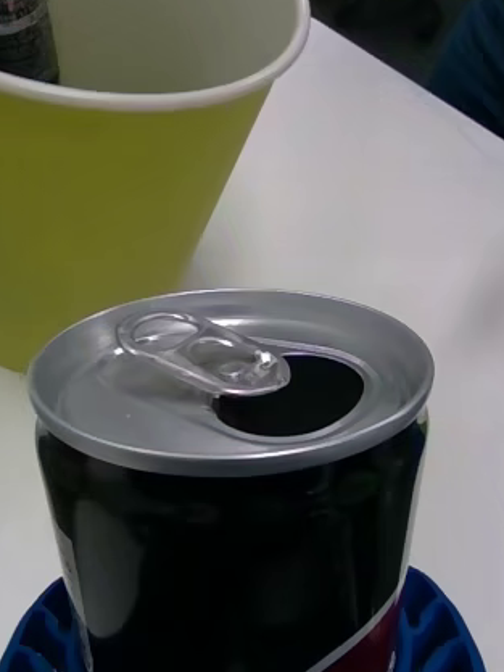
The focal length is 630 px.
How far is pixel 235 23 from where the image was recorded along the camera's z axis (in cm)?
34.1

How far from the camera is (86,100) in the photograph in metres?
0.213

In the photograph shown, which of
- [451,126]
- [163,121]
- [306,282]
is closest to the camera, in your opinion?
[163,121]

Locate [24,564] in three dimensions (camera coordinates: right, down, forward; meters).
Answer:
(-0.123, 0.124, 0.335)

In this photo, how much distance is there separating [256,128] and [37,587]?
44.8cm

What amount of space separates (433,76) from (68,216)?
0.875 m

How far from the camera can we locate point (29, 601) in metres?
0.324

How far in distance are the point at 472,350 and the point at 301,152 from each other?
0.244 metres

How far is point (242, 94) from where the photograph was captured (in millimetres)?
242

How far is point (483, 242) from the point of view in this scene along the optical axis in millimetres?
606

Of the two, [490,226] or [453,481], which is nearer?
[453,481]

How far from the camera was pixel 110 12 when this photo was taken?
1.217ft

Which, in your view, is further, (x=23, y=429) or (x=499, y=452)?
(x=499, y=452)

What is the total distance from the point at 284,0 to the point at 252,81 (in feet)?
0.309

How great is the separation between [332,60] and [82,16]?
0.409 metres

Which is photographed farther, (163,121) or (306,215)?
(306,215)

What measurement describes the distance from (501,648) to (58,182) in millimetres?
367

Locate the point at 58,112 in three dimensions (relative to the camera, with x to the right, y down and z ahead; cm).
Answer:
(-6.5, -7.5, 21.5)

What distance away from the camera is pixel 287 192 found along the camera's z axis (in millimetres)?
567

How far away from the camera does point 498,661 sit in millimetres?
377

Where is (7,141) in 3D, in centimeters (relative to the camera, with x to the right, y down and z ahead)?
(-8.7, -6.9, 22.8)

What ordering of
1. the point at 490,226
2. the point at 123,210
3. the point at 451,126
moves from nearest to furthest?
the point at 123,210 < the point at 490,226 < the point at 451,126

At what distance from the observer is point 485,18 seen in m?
0.866
